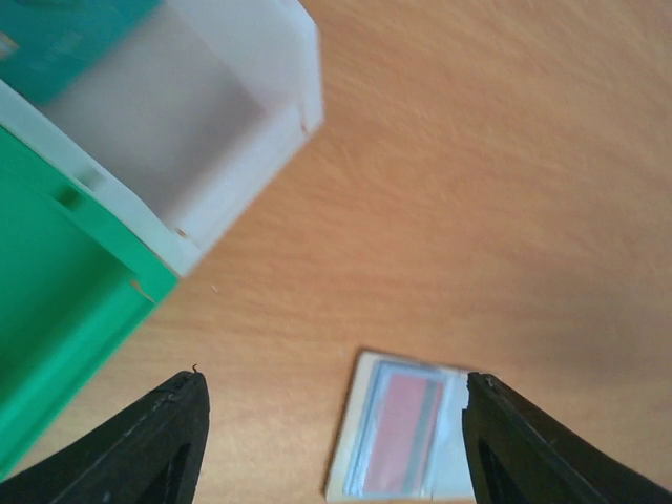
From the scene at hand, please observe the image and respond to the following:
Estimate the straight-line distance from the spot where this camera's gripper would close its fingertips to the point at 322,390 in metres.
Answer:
0.195

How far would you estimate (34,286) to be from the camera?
198 mm

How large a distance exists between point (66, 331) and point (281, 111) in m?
0.144

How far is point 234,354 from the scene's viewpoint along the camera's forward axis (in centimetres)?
24.9

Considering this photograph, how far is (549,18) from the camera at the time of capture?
39.2 cm

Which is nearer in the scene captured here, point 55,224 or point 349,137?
point 55,224

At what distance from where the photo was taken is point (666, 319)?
0.522 metres

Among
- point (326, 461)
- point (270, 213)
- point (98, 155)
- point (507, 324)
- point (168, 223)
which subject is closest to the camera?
point (168, 223)

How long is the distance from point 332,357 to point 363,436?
0.062 meters

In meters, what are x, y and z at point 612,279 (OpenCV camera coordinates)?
(0.315, 0.035, 0.457)

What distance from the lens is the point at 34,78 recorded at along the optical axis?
0.191 metres

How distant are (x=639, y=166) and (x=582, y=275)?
171 millimetres

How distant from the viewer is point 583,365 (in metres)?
0.433

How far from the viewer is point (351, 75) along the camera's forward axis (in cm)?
28.5

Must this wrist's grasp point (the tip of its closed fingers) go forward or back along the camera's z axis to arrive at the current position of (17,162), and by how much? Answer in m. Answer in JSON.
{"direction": "forward", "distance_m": 0.036}

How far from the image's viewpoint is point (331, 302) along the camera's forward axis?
281 mm

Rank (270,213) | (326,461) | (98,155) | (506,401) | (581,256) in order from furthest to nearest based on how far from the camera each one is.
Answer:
(581,256) → (326,461) → (270,213) → (98,155) → (506,401)

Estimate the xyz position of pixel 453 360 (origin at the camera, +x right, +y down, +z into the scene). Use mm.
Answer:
(100, 92, 339)

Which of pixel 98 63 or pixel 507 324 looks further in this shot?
pixel 507 324

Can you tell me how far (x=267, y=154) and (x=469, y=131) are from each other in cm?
20.2

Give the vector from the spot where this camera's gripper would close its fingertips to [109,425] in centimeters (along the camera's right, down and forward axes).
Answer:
(-3.7, -0.5, -2.8)

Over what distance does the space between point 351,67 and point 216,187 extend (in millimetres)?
147

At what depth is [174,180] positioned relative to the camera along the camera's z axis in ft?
0.748

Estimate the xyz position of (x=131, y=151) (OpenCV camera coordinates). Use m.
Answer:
(-0.107, -0.052, 0.217)

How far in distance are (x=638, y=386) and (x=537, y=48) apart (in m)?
0.413

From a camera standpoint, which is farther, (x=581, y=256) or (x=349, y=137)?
(x=581, y=256)

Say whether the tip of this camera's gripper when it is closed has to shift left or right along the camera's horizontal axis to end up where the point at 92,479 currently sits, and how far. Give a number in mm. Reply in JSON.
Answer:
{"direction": "left", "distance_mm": 34}
